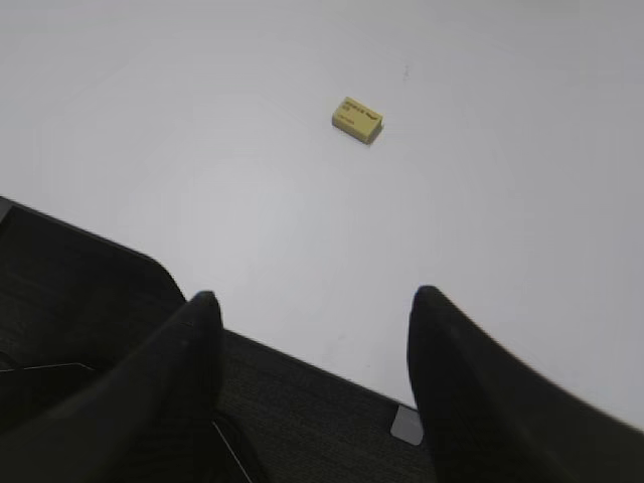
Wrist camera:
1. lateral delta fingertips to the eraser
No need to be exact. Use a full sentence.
In the left-right direction, the eraser is displaced from the claw by 31 millimetres to the right.
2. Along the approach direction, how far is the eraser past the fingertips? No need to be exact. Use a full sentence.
Along the gripper's pointing direction, the eraser lies ahead of the fingertips by 259 millimetres.
